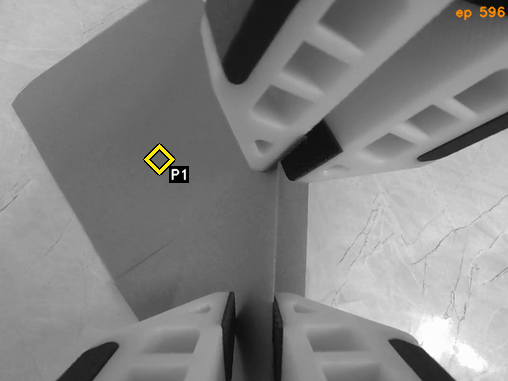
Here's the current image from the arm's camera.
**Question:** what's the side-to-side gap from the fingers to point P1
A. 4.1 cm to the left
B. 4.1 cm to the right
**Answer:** A

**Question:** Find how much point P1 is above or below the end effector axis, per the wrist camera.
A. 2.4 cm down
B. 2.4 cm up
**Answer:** B

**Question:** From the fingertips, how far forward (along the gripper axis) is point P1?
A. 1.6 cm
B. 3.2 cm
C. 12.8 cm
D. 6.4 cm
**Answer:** D

